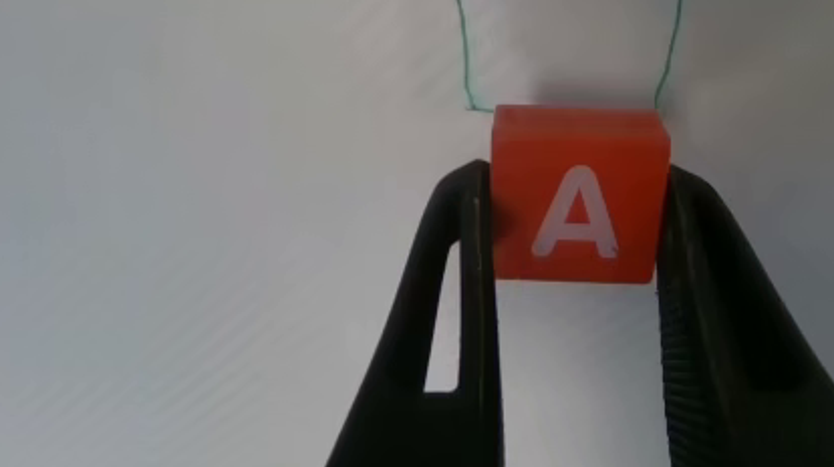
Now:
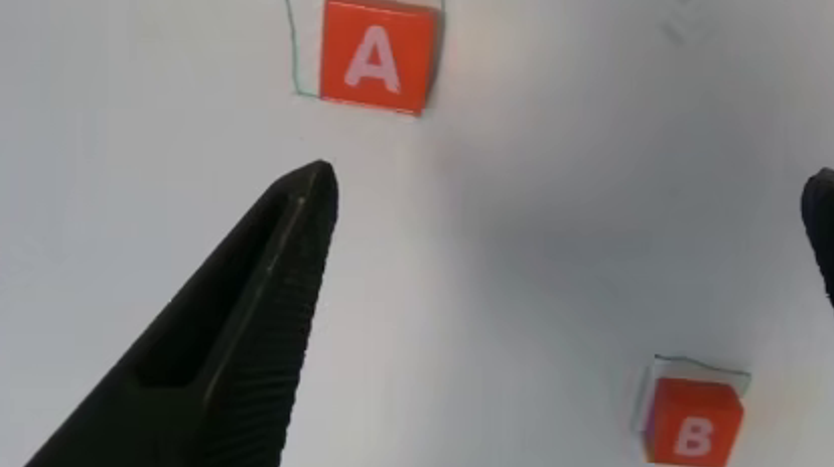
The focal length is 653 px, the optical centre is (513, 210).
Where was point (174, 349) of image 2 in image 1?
on the gripper
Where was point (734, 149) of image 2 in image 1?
out of view
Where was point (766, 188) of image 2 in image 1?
out of view
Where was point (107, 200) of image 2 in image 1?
[243, 257]
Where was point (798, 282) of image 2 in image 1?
out of view
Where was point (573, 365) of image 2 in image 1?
out of view
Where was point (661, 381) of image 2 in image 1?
out of view
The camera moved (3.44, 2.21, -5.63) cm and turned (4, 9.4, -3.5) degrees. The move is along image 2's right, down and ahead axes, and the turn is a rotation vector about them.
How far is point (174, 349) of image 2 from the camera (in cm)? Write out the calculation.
Match in image 1: it moves with the camera, so can't triangulate
Depth ≈ 8.3 cm
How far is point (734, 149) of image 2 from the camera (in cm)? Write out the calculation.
Match in image 1: out of view, so can't triangulate
Depth ≈ 21.0 cm
